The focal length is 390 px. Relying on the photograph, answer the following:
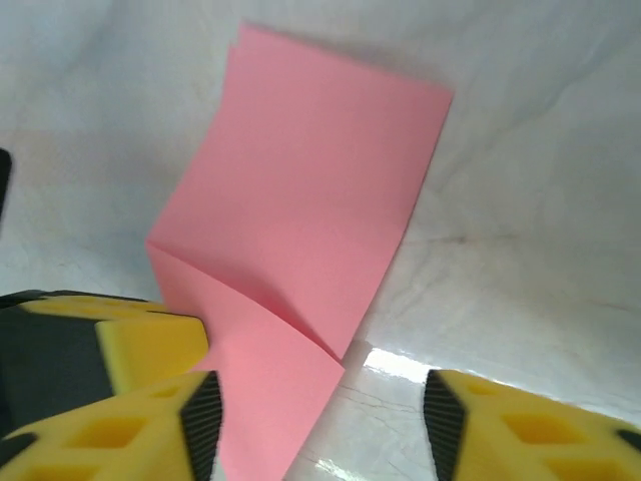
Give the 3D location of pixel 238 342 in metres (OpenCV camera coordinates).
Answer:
(-0.032, 0.042, 0.165)

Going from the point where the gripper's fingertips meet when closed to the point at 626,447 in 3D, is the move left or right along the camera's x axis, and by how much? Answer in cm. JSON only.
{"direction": "right", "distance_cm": 4.5}

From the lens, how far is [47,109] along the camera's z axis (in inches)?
10.32

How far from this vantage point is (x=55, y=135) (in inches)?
10.30

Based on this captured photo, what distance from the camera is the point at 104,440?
0.236 ft

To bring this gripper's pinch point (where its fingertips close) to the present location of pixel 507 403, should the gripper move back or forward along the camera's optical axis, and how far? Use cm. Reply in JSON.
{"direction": "back", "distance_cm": 2.1}

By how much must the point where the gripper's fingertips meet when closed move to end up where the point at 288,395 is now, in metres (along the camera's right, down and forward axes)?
(-0.013, 0.028, 0.069)

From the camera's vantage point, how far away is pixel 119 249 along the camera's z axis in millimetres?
237

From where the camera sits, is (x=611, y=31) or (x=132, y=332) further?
(x=132, y=332)

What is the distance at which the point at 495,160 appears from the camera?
0.111m

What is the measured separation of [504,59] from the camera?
0.346 ft

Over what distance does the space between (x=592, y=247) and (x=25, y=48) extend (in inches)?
13.48

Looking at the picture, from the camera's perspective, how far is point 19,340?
0.124m

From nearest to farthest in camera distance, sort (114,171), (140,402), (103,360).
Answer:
(140,402)
(103,360)
(114,171)

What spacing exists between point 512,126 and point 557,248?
0.035m

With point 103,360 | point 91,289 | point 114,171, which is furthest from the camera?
point 91,289

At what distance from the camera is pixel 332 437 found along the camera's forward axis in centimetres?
16.3

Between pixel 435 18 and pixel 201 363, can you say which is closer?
pixel 435 18

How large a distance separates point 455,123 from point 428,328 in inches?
2.57

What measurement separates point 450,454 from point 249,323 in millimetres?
101

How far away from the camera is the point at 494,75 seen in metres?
0.108

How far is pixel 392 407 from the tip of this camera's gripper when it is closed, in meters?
0.063

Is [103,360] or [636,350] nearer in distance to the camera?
[636,350]

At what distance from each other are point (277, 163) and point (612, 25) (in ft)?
0.355

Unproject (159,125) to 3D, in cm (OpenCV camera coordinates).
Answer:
(-7.8, -5.8, 19.5)

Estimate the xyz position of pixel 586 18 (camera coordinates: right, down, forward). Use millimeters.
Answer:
(65, -54, 94)

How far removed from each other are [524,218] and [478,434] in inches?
2.59
